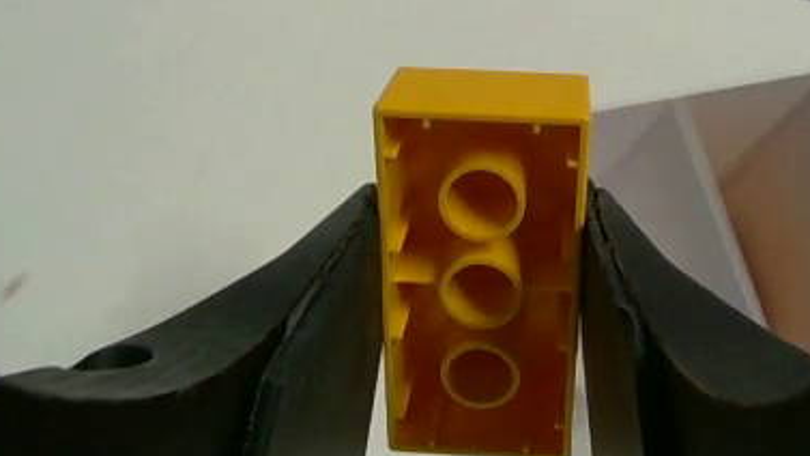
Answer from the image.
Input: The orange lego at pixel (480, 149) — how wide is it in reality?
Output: The orange lego at pixel (480, 149): about 3.0 centimeters.
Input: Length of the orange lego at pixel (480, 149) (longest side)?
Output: I'd put the orange lego at pixel (480, 149) at 6.4 centimeters.
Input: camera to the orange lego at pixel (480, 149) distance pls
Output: I'd say 12.4 centimeters.
